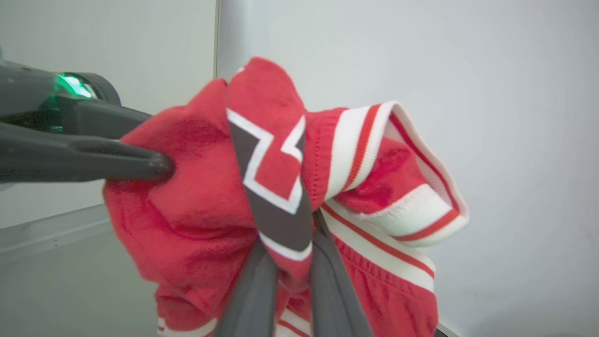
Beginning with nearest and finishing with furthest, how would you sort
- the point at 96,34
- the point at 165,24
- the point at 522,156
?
the point at 522,156
the point at 96,34
the point at 165,24

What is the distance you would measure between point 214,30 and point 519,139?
759 millimetres

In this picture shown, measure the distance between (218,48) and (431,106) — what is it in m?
0.680

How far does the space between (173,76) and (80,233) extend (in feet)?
1.491

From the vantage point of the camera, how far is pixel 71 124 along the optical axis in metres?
0.116

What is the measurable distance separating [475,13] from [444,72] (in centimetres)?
9.2

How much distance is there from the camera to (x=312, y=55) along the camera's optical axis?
53.1 centimetres

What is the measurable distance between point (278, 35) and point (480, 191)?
0.566m

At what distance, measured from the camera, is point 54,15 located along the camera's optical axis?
1.216ft

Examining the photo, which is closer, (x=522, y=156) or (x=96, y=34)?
(x=522, y=156)

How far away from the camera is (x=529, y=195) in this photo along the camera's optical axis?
35.9cm

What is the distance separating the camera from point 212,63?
708 mm

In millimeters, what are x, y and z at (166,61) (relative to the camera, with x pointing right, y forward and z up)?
(-339, 576, 324)

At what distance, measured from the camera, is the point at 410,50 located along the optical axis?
41.3cm

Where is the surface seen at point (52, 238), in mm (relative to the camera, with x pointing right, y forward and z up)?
(-552, 485, -117)

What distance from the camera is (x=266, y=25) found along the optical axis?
1.881ft

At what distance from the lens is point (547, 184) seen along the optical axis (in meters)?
0.341

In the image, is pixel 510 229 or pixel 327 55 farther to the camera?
pixel 327 55

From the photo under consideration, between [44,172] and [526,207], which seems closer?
[44,172]

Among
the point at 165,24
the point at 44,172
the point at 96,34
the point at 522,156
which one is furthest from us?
the point at 165,24

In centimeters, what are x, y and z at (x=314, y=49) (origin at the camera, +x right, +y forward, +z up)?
(3.7, 52.5, 31.9)

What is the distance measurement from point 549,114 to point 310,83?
437 mm

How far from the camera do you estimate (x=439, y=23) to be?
374 mm
